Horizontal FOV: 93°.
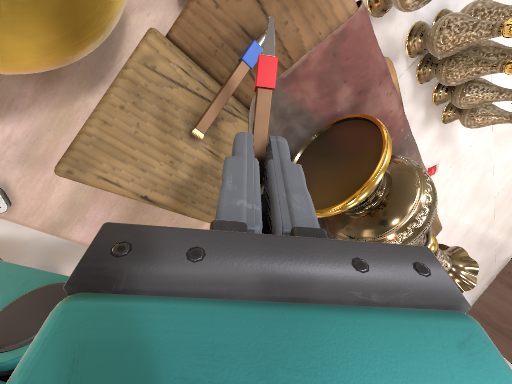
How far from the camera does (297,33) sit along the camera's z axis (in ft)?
0.685

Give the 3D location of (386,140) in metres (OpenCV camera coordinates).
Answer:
(0.101, -0.040, 0.191)

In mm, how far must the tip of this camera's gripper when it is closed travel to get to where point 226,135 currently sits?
93

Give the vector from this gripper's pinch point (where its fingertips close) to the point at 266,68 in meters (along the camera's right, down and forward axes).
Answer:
(0.005, -0.048, -0.010)

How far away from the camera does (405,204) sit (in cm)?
21.9

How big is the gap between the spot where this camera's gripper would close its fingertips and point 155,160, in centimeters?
8.9

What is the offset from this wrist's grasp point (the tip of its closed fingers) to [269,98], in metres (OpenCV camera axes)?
(0.007, -0.032, -0.007)

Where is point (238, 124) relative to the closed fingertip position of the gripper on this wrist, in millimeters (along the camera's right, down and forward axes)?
(-19, -44, 93)

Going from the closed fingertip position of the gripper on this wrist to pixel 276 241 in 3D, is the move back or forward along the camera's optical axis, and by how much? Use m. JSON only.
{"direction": "back", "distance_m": 0.084}

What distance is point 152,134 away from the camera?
19.3 cm

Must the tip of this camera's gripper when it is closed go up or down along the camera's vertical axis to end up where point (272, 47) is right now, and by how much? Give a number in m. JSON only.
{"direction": "up", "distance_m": 0.061}

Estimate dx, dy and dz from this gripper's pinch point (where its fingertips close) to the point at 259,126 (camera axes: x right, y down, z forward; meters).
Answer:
(0.001, -0.016, -0.005)

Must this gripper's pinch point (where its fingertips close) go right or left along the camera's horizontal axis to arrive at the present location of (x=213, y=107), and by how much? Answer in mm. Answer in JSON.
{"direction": "left", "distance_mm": 37}

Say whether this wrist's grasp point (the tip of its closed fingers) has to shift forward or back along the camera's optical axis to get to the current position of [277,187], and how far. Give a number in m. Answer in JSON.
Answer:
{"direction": "back", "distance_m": 0.047}

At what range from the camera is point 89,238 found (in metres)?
0.538

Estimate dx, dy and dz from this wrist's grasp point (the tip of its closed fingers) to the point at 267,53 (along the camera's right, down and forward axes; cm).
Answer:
(0.5, -5.7, -0.9)

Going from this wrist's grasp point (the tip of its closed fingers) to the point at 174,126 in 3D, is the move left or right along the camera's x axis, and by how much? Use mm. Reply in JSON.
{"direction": "left", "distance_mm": 69}

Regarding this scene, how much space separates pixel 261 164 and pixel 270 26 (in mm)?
80
